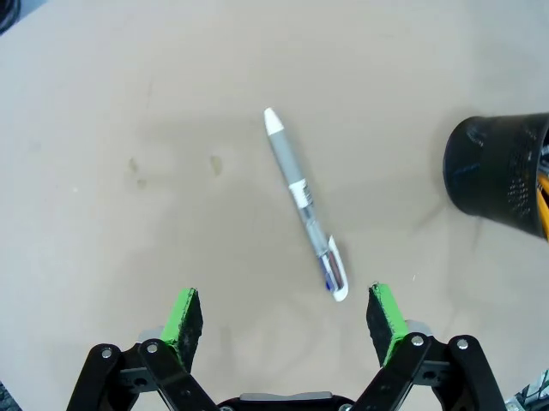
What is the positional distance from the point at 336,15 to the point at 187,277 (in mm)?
219

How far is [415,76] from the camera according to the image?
0.20m

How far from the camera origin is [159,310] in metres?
0.22

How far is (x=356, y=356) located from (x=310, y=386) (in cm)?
4.8

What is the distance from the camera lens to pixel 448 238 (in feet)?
0.73

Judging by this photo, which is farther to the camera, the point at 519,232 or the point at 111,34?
the point at 519,232

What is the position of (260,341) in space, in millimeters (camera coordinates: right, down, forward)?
(-11, 102, 227)

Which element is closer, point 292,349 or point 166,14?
point 166,14

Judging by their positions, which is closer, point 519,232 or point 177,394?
point 177,394

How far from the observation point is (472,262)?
0.23 meters

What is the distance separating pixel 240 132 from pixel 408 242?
147mm

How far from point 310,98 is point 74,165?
0.588 feet

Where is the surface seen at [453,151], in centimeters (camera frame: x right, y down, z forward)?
(13.3, -4.3, 20.2)

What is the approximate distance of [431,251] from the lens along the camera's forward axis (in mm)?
223

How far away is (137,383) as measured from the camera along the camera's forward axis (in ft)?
0.29

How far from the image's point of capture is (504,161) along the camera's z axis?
14.7 centimetres

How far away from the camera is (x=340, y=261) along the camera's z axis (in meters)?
0.21

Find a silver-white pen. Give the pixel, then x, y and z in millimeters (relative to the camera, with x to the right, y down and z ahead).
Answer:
(304, 204), at (20, -4, 204)
